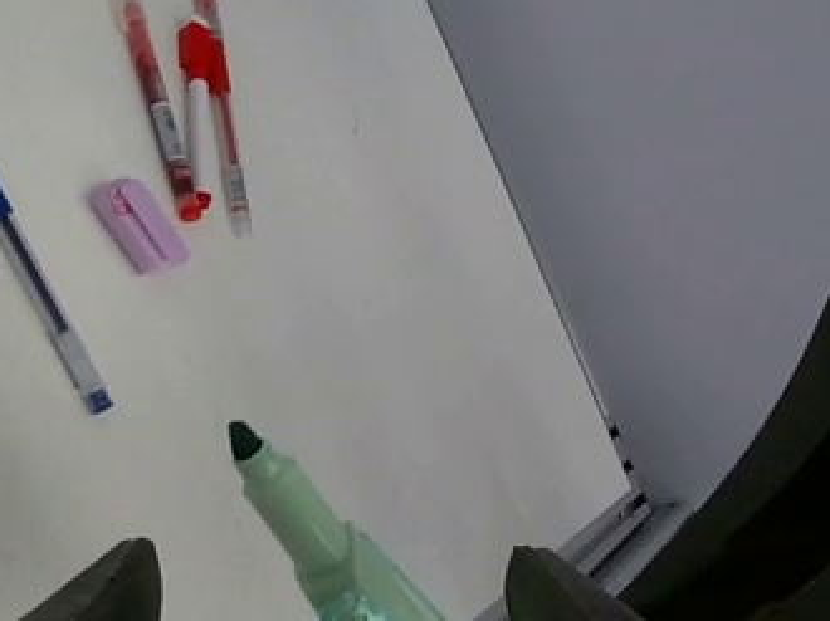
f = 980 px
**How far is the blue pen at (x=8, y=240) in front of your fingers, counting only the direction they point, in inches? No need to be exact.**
9 inches

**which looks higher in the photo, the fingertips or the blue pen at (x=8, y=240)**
the blue pen at (x=8, y=240)

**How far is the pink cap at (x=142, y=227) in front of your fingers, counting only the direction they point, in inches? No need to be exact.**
10 inches

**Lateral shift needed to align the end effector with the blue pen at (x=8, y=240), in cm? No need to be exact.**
left: 13 centimeters

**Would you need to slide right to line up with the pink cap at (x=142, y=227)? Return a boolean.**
false

